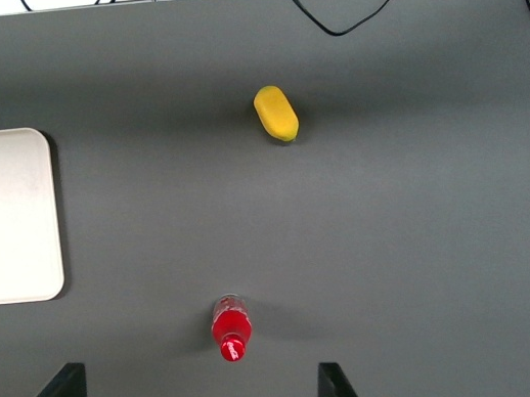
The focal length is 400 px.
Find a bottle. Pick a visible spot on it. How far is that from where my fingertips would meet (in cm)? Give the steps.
Where the fingertips would meet: at (198, 370), depth ≈ 15.5 cm
Bottle: at (232, 326), depth ≈ 47.1 cm
Ahead = object depth - fingertip depth = 47.1 - 15.5 = 31.6 cm
Right of the fingertips ≈ 2.1 cm
Down from the fingertips ≈ 5.7 cm
Distance = √(ahead² + right² + down²) = √(31.6² + 2.1² + 5.7²) = 32.2 cm
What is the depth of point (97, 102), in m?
0.604
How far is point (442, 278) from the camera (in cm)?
62.0
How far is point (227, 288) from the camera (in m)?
0.619
